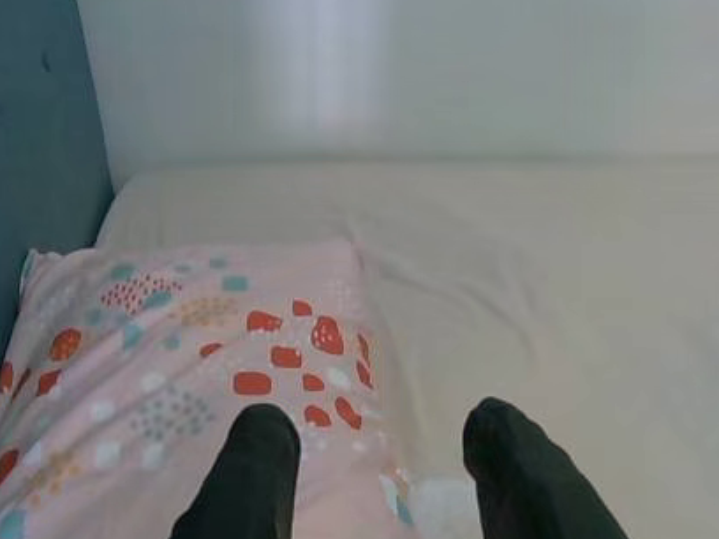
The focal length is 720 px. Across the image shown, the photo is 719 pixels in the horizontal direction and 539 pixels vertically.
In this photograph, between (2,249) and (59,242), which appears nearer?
(2,249)

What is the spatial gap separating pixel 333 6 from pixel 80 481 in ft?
2.740

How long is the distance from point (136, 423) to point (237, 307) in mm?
145

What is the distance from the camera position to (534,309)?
87.7 centimetres

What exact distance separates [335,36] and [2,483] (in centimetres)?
83.1

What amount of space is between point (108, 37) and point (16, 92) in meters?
0.345

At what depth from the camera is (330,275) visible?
0.711m

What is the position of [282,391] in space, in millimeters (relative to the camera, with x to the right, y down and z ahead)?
(-57, 92, 531)

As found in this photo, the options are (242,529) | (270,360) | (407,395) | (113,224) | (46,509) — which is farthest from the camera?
(113,224)

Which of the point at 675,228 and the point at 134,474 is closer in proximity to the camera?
the point at 134,474

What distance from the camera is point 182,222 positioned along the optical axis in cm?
101.5

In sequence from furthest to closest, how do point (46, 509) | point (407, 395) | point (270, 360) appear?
point (407, 395) → point (270, 360) → point (46, 509)

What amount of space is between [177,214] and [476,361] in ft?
1.619

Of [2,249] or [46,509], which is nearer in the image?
[46,509]

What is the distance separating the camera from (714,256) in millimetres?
994

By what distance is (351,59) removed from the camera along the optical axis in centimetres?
113.5

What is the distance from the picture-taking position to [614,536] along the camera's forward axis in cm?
7.3

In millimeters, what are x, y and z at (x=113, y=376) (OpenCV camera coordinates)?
(-189, 82, 542)

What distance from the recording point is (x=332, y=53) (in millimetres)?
1126

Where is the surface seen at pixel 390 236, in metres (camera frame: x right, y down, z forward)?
(0.041, -0.043, 0.995)

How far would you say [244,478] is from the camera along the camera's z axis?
83 mm

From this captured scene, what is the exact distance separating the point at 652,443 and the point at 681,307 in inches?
9.72

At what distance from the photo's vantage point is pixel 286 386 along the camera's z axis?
53.8 cm
